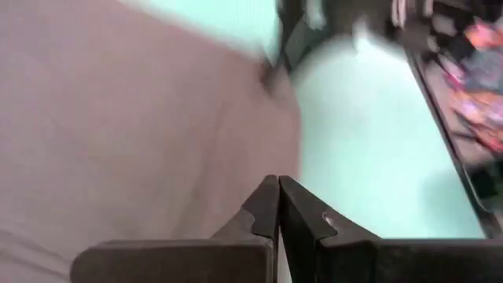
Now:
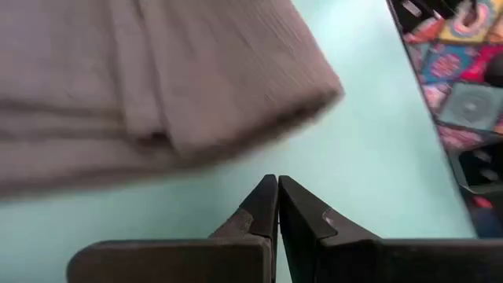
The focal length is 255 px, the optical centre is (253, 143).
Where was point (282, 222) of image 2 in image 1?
on the gripper
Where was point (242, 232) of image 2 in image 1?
on the gripper
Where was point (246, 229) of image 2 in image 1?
on the gripper
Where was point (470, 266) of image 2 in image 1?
on the gripper
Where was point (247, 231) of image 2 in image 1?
on the gripper
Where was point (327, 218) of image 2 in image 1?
on the gripper
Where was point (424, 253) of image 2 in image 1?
on the gripper
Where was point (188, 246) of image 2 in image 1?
on the gripper
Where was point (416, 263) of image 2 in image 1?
on the gripper
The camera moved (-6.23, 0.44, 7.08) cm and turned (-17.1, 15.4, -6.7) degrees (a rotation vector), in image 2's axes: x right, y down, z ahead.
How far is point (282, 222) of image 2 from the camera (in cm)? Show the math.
Match in image 1: it moves with the camera, so can't triangulate
Depth ≈ 9.4 cm
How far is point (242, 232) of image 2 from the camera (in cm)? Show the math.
Match in image 1: it moves with the camera, so can't triangulate
Depth ≈ 6.1 cm
